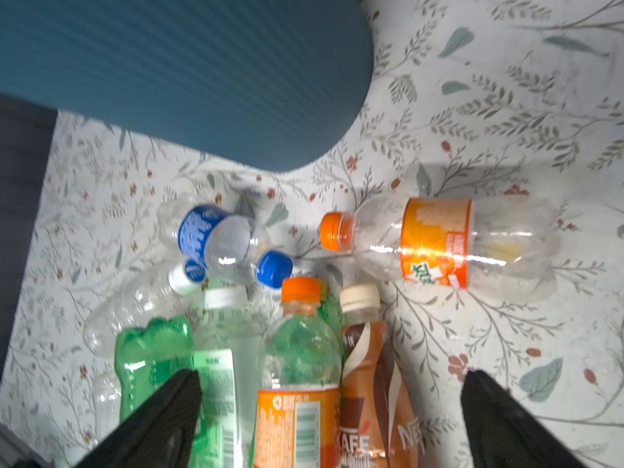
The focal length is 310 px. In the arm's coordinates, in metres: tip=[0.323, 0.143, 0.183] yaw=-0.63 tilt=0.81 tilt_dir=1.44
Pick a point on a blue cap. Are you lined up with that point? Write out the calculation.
Blue cap: at (274, 266)
Going straight down, the gripper lands at: (427, 323)
Gap right in the image ≈ -0.120 m
Gap up in the image ≈ 0.044 m
Image right, in the arm's axes = (cos(yaw), sin(yaw)) = (cos(-0.63), sin(-0.63)) = (0.808, -0.589)
Image up, in the arm's axes = (-sin(yaw), cos(yaw)) = (0.589, 0.808)
Move = gap right × image right + gap up × image up = -0.120 × (0.808, -0.589) + 0.044 × (0.589, 0.808) = (-0.071, 0.106) m
Goal = tip + move = (0.323, 0.143) + (-0.071, 0.106) = (0.252, 0.249) m
Distance to move = √((-0.071)² + 0.106²) = 0.128 m
Lined up (within 0.02 m)? 0.128 ≥ 0.02, so no
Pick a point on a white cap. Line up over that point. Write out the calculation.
White cap: at (358, 297)
Going straight down, the gripper lands at: (427, 323)
Gap right in the image ≈ -0.047 m
Gap up in the image ≈ 0.019 m
Image right, in the arm's axes = (cos(yaw), sin(yaw)) = (cos(-0.63), sin(-0.63)) = (0.808, -0.589)
Image up, in the arm's axes = (-sin(yaw), cos(yaw)) = (0.589, 0.808)
Move = gap right × image right + gap up × image up = -0.047 × (0.808, -0.589) + 0.019 × (0.589, 0.808) = (-0.027, 0.043) m
Goal = tip + move = (0.323, 0.143) + (-0.027, 0.043) = (0.296, 0.186) m
Distance to move = √((-0.027)² + 0.043²) = 0.051 m
Lined up before moving (within 0.02 m)? 0.051 ≥ 0.02, so no
